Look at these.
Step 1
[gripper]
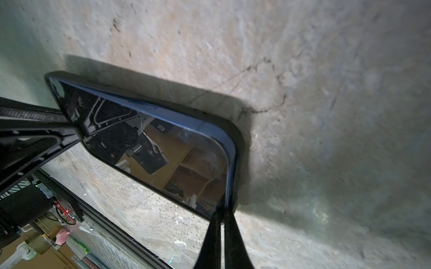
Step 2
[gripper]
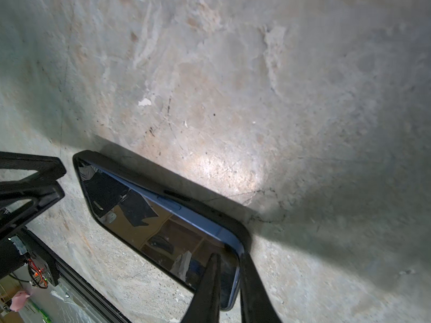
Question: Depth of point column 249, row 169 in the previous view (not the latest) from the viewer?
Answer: 8.2 cm.

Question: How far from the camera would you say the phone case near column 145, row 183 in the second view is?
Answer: 12.9 cm.

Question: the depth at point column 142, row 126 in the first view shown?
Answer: 9.3 cm.

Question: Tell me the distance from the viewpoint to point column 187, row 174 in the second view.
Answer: 11.7 cm.

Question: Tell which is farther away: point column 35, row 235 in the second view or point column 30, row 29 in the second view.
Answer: Point column 35, row 235 in the second view.

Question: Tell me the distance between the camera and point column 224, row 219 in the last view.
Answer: 10.7 cm.

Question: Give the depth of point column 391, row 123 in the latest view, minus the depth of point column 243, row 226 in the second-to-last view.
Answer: -4.6 cm.

